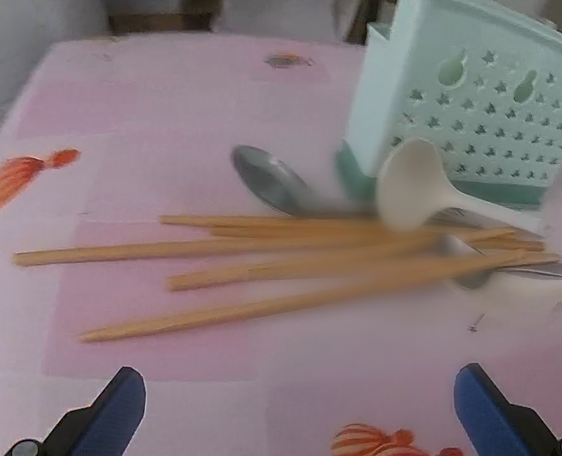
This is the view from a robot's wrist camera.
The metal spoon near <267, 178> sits 8.0 inches from the camera.
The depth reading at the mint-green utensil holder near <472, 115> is 7.8 inches.
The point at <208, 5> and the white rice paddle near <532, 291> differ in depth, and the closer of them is the white rice paddle near <532, 291>.
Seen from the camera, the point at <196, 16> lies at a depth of 43.7 inches.
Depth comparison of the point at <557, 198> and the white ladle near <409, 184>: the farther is the point at <557, 198>.
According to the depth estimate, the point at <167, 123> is 11.0 inches from the camera.
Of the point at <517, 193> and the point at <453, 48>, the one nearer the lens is the point at <453, 48>.
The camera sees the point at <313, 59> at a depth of 16.0 inches.
